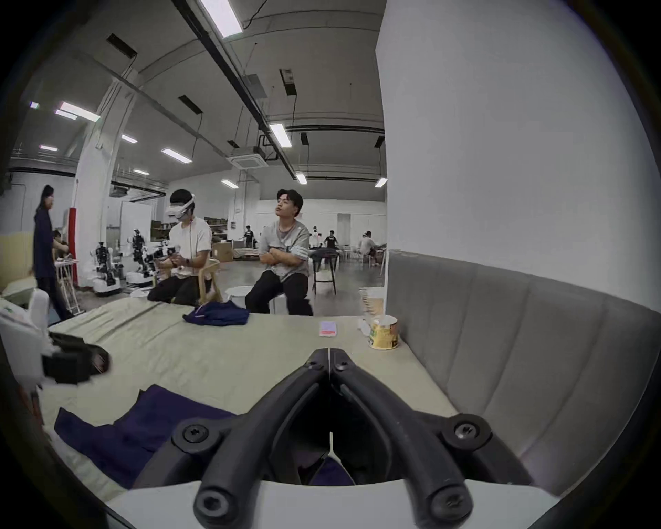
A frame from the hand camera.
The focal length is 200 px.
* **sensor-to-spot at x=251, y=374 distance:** 52 cm
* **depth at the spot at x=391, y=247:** 132 cm
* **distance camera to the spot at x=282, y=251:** 149 cm
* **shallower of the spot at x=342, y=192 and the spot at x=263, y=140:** The spot at x=263, y=140
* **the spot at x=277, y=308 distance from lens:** 146 cm
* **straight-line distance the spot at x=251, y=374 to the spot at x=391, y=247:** 115 cm
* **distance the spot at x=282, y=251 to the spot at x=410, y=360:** 118 cm
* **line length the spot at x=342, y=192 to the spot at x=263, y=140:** 445 cm
